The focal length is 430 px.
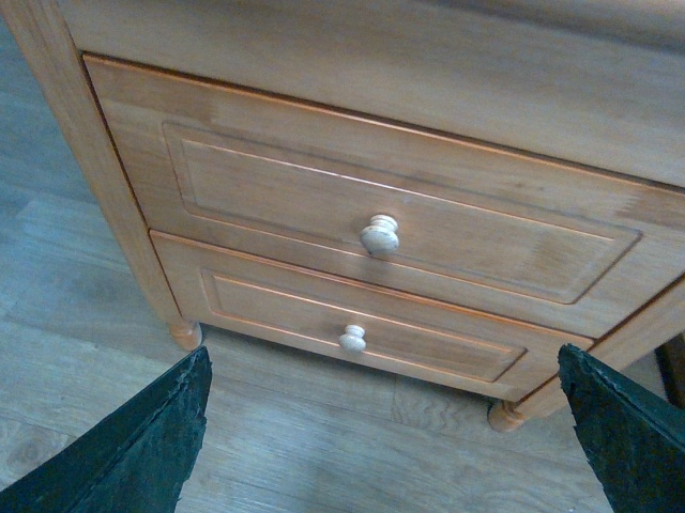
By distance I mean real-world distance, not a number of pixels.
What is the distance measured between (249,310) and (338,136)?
0.781ft

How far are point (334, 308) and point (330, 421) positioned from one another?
0.219 meters

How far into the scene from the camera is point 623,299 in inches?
11.24

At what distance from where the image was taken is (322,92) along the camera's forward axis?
0.707 feet

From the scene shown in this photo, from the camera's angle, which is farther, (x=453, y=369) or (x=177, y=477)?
(x=453, y=369)

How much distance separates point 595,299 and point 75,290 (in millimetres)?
649

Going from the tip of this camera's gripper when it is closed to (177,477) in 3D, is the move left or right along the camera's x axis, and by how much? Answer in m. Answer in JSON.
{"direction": "left", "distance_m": 0.040}

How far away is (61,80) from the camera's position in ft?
0.810

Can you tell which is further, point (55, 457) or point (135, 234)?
point (135, 234)

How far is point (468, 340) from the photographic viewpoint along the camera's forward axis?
370 millimetres

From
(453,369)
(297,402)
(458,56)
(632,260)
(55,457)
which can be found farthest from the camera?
(297,402)

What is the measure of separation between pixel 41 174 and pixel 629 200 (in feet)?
2.884

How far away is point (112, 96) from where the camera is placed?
24.9 centimetres

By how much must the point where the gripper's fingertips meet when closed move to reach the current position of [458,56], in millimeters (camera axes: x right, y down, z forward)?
(43, -113, 85)

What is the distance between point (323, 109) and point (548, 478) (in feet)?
1.691

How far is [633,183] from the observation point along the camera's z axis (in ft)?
0.708

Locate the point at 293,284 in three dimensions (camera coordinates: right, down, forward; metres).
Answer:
(-0.042, 0.020, 0.364)

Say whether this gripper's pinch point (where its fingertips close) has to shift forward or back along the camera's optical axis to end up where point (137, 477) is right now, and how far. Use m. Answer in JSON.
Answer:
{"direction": "back", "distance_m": 0.031}

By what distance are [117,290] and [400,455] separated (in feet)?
1.500

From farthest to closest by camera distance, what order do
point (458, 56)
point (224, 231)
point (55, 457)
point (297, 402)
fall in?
point (297, 402) > point (224, 231) > point (458, 56) > point (55, 457)

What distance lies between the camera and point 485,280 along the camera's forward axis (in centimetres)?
30.3

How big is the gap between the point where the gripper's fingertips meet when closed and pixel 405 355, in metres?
0.332

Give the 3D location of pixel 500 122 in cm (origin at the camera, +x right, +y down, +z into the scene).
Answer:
(7.6, -6.8, 20.6)

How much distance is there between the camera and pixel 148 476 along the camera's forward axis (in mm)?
73

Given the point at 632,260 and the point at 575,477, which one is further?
the point at 575,477

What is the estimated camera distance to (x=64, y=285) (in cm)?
61.8

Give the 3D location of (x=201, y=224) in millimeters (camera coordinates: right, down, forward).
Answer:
(-109, -28, 328)
